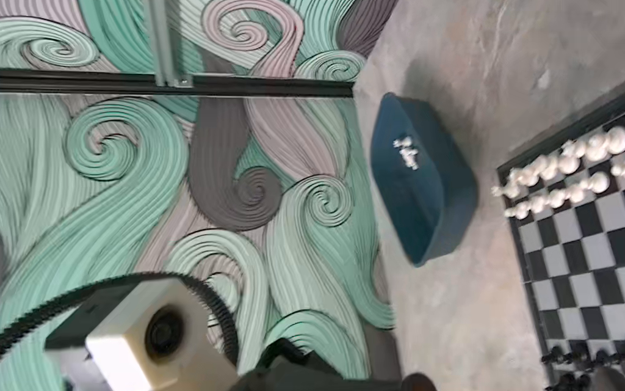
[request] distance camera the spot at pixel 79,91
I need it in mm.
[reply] Maybe 919 mm.
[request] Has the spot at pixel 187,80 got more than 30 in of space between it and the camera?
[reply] Yes.
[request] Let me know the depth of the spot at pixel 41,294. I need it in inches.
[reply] 32.8 in.
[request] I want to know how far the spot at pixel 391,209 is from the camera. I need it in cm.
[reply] Depth: 66.9 cm.
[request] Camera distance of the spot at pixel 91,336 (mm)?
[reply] 185 mm from the camera.
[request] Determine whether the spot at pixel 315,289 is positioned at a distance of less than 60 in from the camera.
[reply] Yes.
